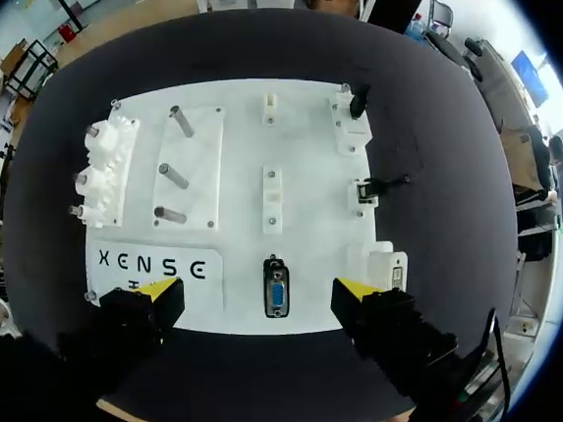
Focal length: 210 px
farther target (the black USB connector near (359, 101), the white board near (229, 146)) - the white board
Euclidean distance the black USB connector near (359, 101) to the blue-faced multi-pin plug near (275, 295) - 6.4 in
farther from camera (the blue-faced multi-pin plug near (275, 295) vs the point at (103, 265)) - the point at (103, 265)
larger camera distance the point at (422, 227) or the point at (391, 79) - the point at (391, 79)
